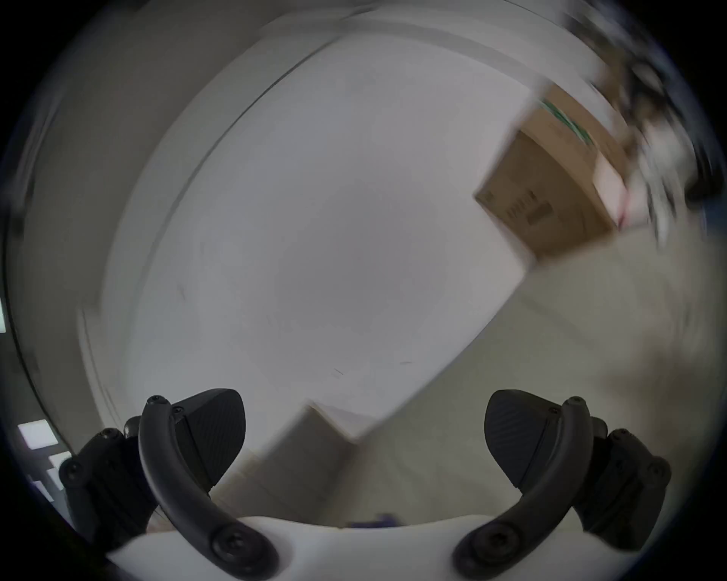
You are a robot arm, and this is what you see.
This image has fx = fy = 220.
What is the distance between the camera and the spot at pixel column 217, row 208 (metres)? About 1.37 metres.
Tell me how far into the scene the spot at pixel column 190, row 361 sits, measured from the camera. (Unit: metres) About 1.41 metres.
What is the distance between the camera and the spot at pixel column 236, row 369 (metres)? About 1.31 metres.
